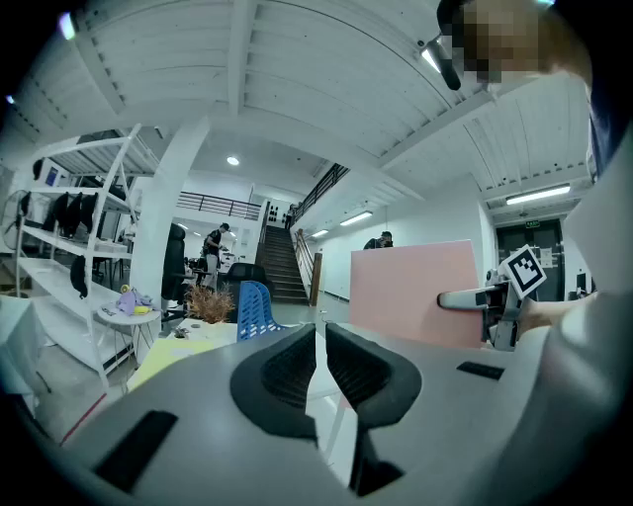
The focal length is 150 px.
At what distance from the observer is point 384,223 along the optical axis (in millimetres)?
3256

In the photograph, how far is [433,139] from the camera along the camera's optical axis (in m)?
1.143

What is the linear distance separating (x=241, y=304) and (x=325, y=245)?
15.430ft

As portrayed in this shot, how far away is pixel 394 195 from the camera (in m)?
2.770

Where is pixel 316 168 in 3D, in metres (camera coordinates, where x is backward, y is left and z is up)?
(-5.357, -0.017, 3.336)

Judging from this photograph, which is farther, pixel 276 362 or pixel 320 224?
pixel 320 224

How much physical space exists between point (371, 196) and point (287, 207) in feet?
15.870

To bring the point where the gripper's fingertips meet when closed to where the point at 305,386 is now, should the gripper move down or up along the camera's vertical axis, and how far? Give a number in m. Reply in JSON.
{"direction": "down", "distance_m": 0.040}

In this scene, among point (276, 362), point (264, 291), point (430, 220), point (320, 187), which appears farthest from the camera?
point (320, 187)

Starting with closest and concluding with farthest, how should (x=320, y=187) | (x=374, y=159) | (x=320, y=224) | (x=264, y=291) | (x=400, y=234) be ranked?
(x=264, y=291)
(x=374, y=159)
(x=400, y=234)
(x=320, y=187)
(x=320, y=224)

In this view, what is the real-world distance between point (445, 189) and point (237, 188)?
6.955 m

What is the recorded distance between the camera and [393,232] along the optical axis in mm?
2995

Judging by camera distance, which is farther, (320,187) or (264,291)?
(320,187)

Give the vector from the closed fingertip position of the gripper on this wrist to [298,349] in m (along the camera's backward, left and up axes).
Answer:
(0.030, 0.019, -0.004)

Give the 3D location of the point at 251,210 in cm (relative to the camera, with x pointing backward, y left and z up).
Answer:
(-599.6, 280.1, 183.7)

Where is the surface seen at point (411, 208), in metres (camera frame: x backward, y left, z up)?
(-2.606, -1.904, 0.909)

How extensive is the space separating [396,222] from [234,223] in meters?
5.766

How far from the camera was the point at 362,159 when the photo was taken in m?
1.746

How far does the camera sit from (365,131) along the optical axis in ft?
4.739

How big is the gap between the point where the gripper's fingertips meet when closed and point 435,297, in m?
0.227

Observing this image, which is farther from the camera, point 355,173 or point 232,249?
point 232,249

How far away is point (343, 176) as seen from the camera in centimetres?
275.3

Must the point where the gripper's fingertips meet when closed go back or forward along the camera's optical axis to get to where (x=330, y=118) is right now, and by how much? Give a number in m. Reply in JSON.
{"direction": "forward", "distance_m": 1.209}

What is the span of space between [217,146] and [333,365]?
588.4cm

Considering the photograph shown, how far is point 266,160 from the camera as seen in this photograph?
4.859 meters

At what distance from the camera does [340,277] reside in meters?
4.462

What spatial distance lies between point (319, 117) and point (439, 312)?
6.525ft
